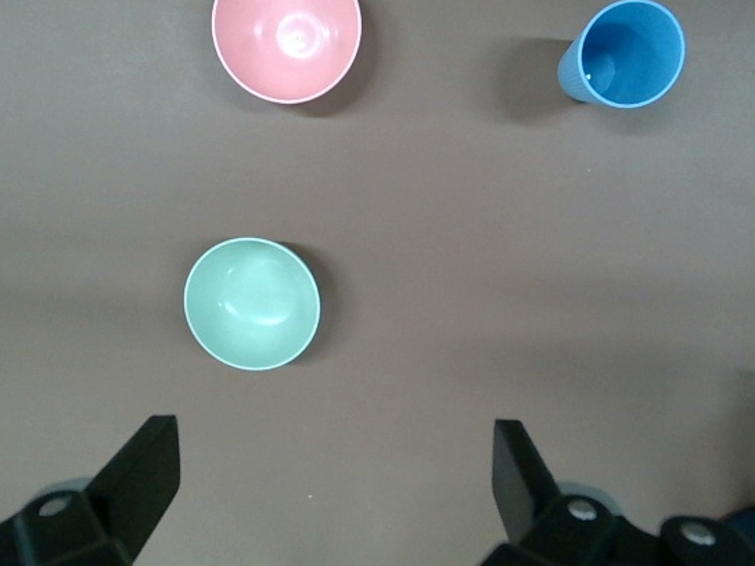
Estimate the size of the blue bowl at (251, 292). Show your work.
True size ≈ 13.6 cm
Edges: (184, 304), (319, 304)
Size in pixels = 319 − 184 = 135 px
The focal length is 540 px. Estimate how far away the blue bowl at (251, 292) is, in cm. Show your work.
Distance = focal length × true size / size in pixels = 540 × 13.6 / 135 = 54.4 cm
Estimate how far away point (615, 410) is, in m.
0.583
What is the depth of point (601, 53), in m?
0.516
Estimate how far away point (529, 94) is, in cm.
53.2
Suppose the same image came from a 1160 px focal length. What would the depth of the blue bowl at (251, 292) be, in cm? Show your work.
Distance = focal length × true size / size in pixels = 1160 × 13.6 / 135 = 116.9 cm
